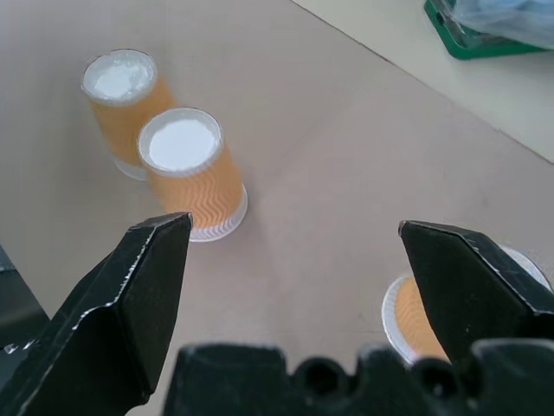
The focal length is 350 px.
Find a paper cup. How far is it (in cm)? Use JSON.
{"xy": [124, 87], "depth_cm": 23.5}
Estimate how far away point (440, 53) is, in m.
0.38
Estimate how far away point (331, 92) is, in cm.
34.8
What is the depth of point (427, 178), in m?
0.30
